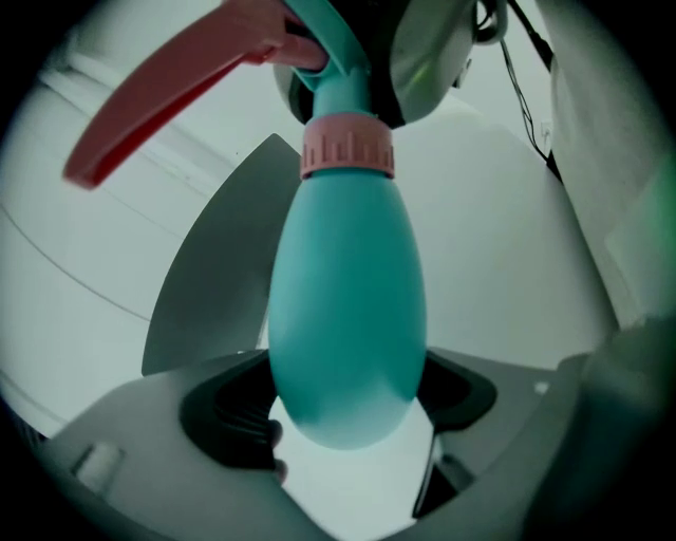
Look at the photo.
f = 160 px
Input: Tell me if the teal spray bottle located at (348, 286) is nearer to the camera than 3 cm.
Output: No.
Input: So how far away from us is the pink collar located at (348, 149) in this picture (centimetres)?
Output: 5.9 cm.
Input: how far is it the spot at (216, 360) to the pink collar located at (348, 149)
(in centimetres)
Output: 11.5 cm.
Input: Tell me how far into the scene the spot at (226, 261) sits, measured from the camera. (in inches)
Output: 12.4 in.
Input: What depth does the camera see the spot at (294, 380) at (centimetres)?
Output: 6.4 cm.
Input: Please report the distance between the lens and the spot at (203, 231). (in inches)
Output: 10.9 in.
